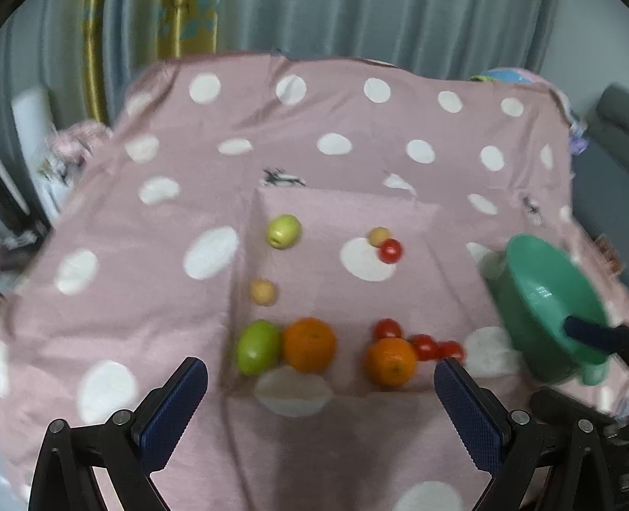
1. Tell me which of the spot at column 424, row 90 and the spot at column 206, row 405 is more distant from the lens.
The spot at column 424, row 90.
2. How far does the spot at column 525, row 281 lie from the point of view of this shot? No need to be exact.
31 cm.
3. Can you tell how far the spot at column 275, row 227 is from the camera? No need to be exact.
31 cm.
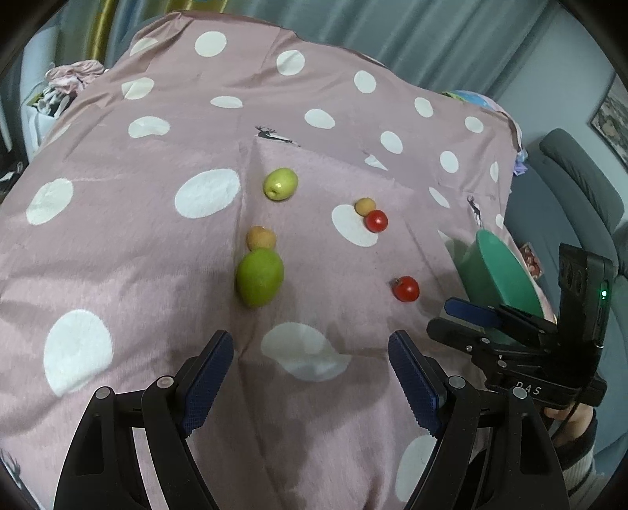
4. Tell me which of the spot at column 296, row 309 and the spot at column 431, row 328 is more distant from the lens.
The spot at column 296, row 309.
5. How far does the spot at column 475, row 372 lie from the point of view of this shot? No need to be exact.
21 cm.
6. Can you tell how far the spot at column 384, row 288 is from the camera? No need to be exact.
26 cm.
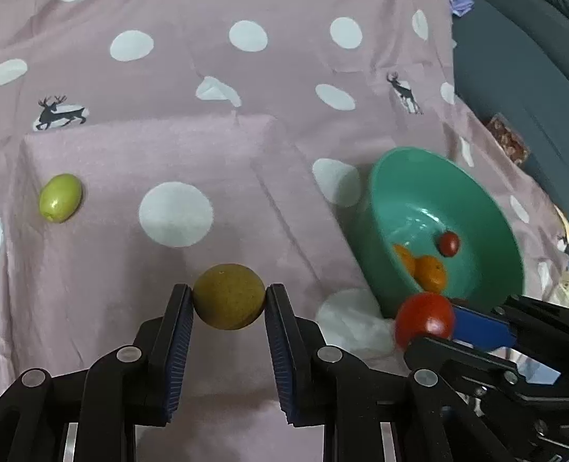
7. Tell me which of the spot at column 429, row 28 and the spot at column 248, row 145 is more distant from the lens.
The spot at column 429, row 28.
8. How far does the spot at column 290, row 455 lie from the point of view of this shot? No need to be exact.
19 cm.
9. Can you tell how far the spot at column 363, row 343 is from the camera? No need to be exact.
24 cm.
